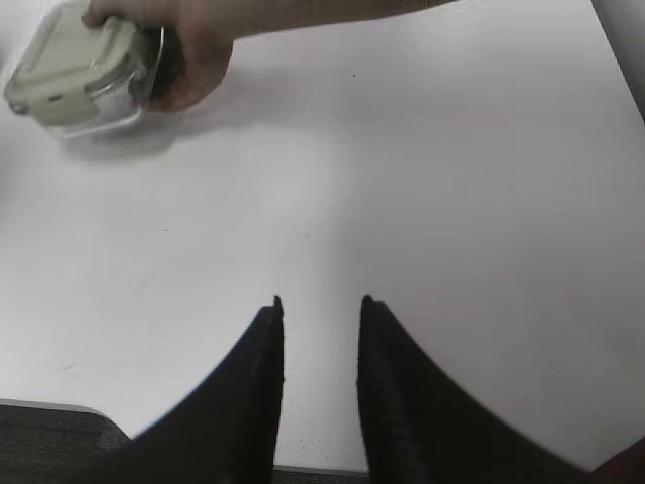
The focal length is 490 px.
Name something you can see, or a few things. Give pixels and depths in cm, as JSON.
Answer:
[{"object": "lunch box", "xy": [76, 71], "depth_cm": 38.3}]

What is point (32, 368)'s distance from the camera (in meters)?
0.341

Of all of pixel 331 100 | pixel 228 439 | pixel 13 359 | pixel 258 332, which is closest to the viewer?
pixel 228 439

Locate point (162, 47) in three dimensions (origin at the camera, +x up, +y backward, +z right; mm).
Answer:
(144, -408, -133)

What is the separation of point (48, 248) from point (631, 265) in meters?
0.460

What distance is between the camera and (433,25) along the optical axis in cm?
58.0

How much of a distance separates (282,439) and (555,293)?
0.227 m

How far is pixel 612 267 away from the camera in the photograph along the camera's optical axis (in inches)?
15.34

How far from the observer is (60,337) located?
0.354m

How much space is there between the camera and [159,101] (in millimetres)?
424

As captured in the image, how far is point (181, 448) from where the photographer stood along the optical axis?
0.065m

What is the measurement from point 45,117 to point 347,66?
29.5cm

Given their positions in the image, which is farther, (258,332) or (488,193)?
(488,193)

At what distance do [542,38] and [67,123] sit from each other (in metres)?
0.499

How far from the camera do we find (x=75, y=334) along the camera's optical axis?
35.6 cm

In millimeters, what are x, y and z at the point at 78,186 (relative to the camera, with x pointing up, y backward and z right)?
(33, -435, -215)

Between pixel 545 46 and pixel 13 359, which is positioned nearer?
pixel 13 359

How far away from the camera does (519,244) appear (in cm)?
40.2
